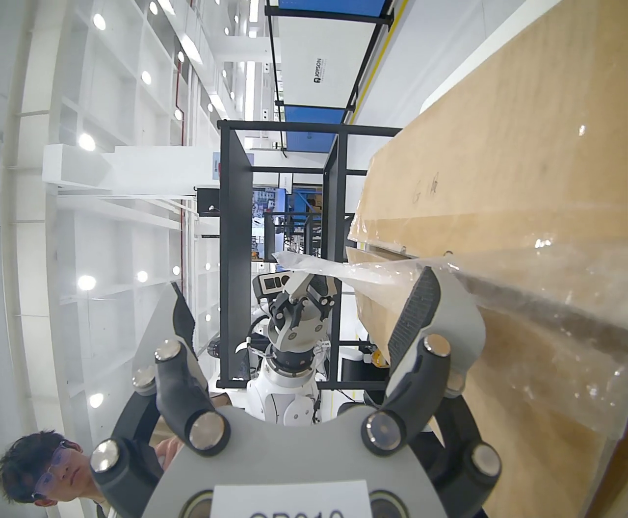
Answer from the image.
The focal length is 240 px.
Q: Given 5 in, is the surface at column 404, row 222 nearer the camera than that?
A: no
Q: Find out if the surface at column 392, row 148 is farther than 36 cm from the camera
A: no
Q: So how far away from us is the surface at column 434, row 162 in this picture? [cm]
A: 16.6 cm
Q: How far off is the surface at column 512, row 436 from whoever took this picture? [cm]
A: 9.6 cm
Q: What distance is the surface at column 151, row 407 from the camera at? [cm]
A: 7.1 cm
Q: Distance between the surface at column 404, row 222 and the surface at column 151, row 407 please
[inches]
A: 8.0 in
